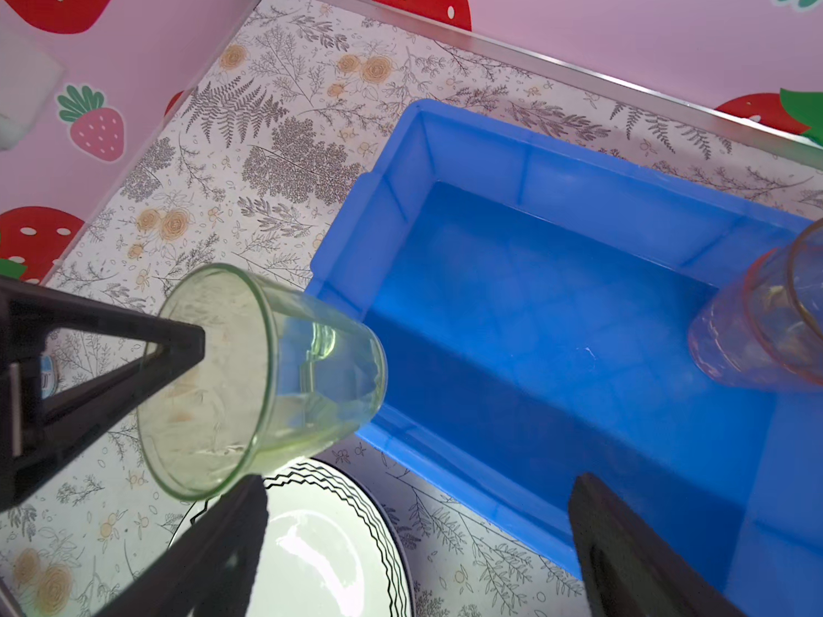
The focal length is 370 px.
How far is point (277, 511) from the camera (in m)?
0.32
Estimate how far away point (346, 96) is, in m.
0.46
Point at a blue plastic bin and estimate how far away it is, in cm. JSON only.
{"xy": [529, 263], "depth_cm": 35.3}
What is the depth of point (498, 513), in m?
0.22
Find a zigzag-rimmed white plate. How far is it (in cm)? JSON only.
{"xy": [330, 575], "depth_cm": 29.9}
